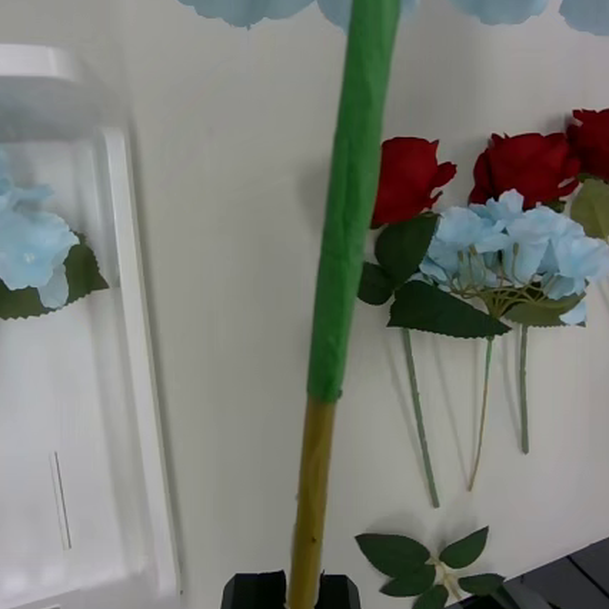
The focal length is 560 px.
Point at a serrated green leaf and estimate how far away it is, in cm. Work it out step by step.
Position in the image: (468, 549)
Edges: (443, 563), (487, 541)
Apparent size = sqrt((487 - 443)**2 + (563 - 541)**2) = 49 px
Physical size ~ 4.6 cm
Depth = focal length * physical size / apparent size = 560 * 4.6 / 49 = 52.6 cm
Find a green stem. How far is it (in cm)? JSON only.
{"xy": [425, 451], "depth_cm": 52.1}
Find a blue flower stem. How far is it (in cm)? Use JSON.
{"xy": [522, 393], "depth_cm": 55.8}
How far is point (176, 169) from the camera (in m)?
0.410
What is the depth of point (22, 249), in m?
0.288
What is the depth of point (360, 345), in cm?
48.3
